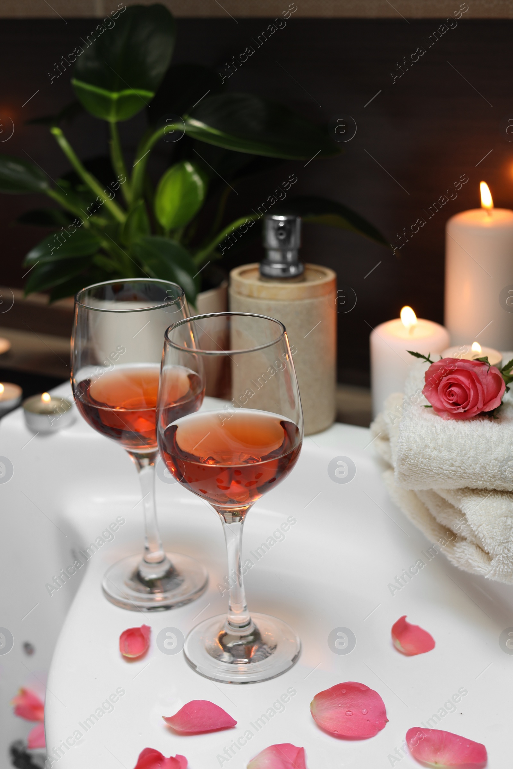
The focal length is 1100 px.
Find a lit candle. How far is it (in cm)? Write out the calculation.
Position in the image: (398, 353)
Opposite edges: (372, 410), (424, 320)
Size in the image = sqrt((424 - 372)^2 + (410 - 320)^2) = 104 px
Physical size: about 7.8 cm
Distance = focal length * physical size / size in the image = 1100 * 7.8 / 104 = 82.5 cm
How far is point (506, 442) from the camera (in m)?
0.66
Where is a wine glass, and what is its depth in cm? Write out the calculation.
Position in the image: (234, 466)
Opposite edges: (228, 312), (243, 681)
Size in the image = sqrt((243 - 228)^2 + (681 - 312)^2) = 369 px
Physical size: about 21.3 cm
Distance = focal length * physical size / size in the image = 1100 * 21.3 / 369 = 63.5 cm
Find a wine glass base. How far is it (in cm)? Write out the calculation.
Position in the image: (251, 667)
Opposite edges: (185, 654), (299, 649)
Size in the image = sqrt((299 - 185)^2 + (654 - 649)^2) = 114 px
Physical size: about 6.9 cm
Distance = focal length * physical size / size in the image = 1100 * 6.9 / 114 = 66.6 cm
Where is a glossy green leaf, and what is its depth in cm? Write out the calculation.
Position in the image: (256, 127)
Opposite edges: (190, 113), (338, 148)
Size in the image = sqrt((338 - 190)^2 + (148 - 113)^2) = 152 px
Physical size: about 11.4 cm
Distance = focal length * physical size / size in the image = 1100 * 11.4 / 152 = 82.5 cm
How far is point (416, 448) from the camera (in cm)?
66.3
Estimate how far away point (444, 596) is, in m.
0.71
